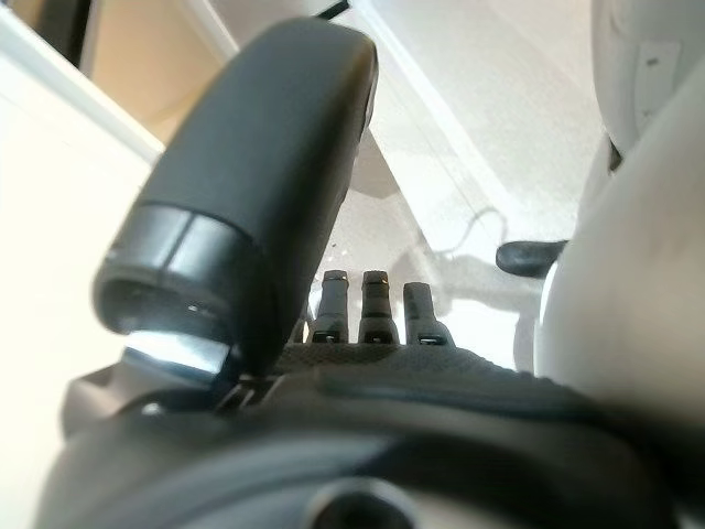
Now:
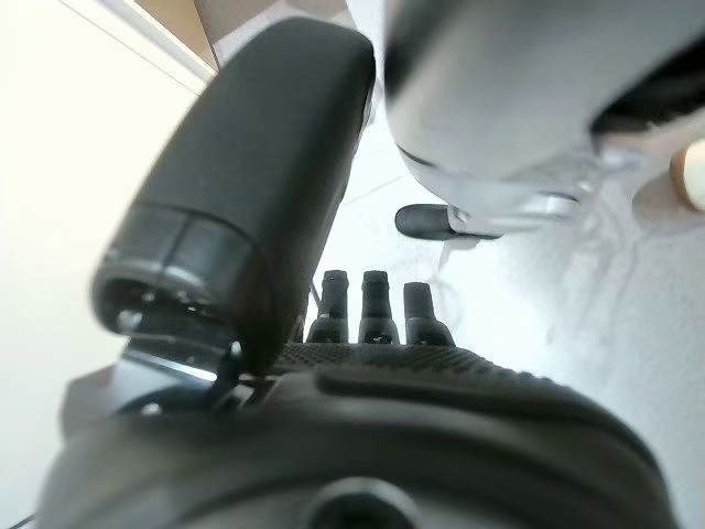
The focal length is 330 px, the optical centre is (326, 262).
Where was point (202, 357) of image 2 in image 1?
moved
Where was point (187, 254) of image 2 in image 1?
moved
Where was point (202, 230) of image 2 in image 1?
moved
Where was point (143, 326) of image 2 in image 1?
on the gripper
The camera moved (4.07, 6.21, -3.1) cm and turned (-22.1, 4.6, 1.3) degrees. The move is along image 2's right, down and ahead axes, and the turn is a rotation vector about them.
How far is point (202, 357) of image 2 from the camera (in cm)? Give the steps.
In image 1: it moved, so can't triangulate
Estimated depth ≈ 5.7 cm
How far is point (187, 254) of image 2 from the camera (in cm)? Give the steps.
In image 1: it moved, so can't triangulate
Estimated depth ≈ 4.9 cm
